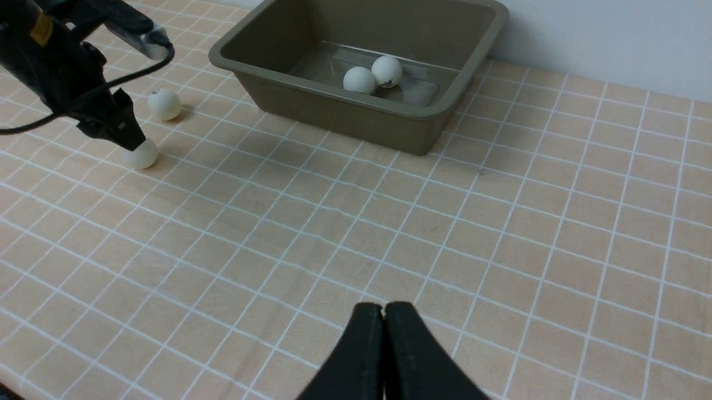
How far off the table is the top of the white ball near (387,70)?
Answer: Its top is 0.038 m up.
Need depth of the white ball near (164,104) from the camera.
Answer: 0.638 m, roughly.
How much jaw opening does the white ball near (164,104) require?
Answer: 0.038 m or so.
